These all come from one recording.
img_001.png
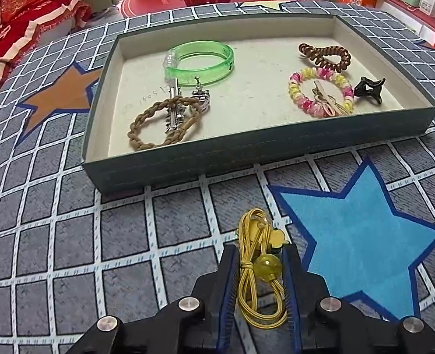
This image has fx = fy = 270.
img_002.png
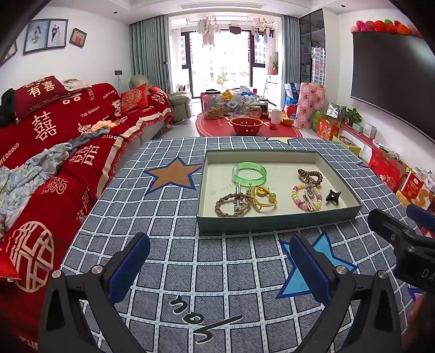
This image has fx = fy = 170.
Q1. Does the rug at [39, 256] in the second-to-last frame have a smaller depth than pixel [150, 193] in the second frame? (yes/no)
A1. yes

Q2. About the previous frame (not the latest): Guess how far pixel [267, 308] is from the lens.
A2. 12.9 cm

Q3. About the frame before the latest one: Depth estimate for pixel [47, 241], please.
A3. 16.2 cm

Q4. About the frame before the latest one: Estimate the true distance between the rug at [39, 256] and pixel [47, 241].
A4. 1.3 cm

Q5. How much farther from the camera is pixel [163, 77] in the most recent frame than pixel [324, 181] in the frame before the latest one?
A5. 246.8 cm

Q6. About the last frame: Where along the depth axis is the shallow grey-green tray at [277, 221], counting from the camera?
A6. 22.5 cm

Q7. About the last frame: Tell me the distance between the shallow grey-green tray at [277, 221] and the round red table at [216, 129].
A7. 86.9 cm

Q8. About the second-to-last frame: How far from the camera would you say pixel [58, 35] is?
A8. 138.4 cm

